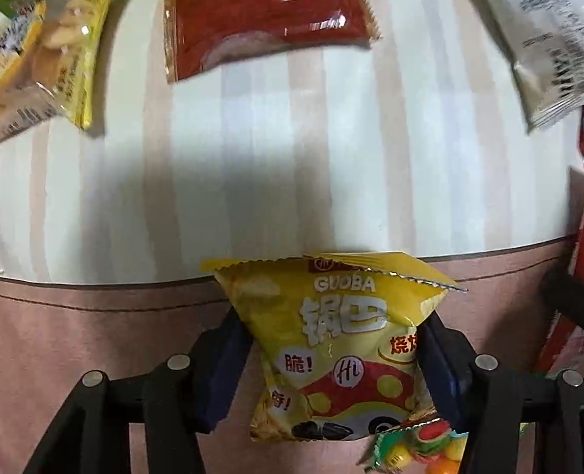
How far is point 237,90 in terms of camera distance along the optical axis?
4.30 inches

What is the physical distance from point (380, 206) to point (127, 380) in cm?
10.8

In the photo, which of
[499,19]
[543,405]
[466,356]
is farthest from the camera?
[499,19]

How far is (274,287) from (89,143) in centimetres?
10.0

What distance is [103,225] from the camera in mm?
115

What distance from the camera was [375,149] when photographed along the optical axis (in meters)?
0.113

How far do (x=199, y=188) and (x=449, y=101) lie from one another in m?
0.109

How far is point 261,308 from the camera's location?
98 mm

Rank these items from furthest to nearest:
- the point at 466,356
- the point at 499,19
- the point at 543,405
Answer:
the point at 499,19 > the point at 466,356 > the point at 543,405

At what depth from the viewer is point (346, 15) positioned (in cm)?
10.4

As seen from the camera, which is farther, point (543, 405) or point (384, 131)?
point (384, 131)

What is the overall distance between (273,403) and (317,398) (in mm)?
18

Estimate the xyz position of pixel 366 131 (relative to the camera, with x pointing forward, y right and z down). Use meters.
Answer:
(0.112, 0.028, -0.040)

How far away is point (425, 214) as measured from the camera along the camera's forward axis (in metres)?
0.117

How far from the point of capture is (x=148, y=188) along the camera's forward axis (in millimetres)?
114

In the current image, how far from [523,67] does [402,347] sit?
0.146 m

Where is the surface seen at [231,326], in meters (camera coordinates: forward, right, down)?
(0.097, -0.020, 0.029)

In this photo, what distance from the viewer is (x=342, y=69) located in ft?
0.356

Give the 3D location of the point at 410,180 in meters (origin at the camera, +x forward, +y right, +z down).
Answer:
(0.115, 0.046, -0.022)

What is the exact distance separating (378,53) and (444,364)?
116 mm

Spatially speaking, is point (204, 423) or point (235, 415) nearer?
point (204, 423)

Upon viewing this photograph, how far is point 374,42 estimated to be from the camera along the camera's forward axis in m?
0.107

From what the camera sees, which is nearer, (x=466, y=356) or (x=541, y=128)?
(x=466, y=356)
